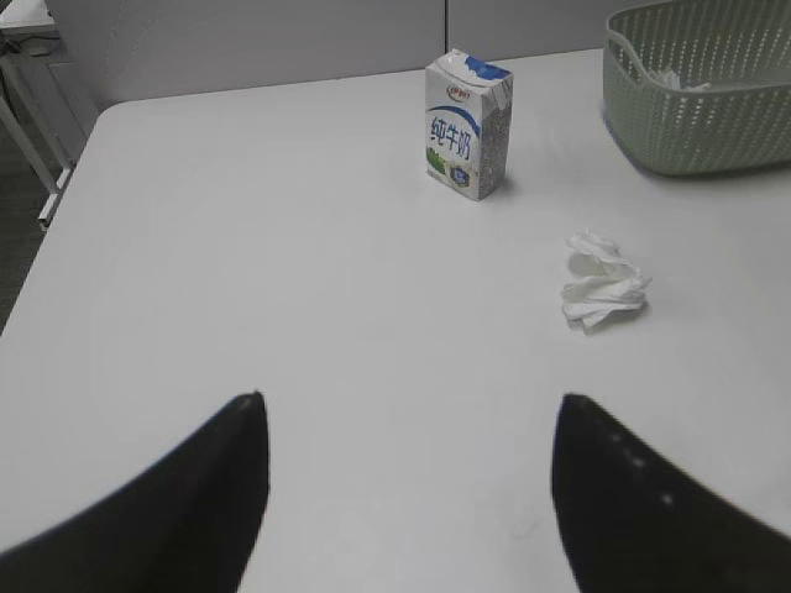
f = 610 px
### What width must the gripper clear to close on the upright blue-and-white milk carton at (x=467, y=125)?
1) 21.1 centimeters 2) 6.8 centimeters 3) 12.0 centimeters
2) 6.8 centimeters

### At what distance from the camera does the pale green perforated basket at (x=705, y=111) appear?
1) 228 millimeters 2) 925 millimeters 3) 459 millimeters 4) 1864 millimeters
3) 459 millimeters

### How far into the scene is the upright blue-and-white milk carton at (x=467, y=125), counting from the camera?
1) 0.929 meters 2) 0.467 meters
2) 0.467 meters

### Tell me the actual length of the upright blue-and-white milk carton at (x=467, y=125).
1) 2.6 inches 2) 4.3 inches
2) 4.3 inches

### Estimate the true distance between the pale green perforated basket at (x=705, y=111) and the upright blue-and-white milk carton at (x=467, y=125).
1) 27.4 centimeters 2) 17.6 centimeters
2) 17.6 centimeters

